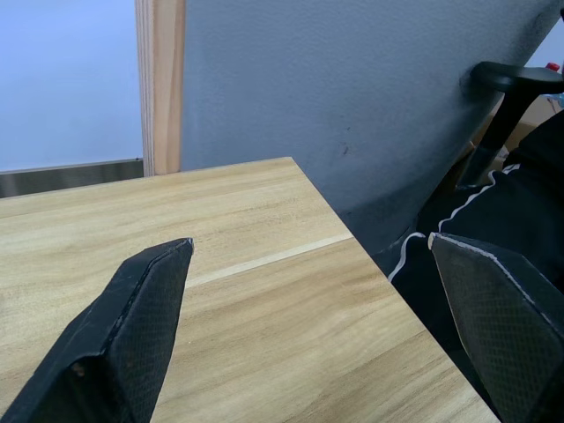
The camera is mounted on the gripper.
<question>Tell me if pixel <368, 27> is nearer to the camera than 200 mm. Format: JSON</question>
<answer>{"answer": false}</answer>
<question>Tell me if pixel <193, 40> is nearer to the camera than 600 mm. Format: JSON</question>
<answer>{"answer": true}</answer>
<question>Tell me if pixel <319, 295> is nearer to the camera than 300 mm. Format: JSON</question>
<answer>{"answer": true}</answer>
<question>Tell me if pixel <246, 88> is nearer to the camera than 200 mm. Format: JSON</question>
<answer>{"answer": false}</answer>
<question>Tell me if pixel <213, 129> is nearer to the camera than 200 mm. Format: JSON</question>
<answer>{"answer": false}</answer>
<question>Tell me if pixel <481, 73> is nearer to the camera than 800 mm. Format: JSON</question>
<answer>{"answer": true}</answer>
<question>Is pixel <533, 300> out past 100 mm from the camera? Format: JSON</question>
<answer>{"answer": false}</answer>
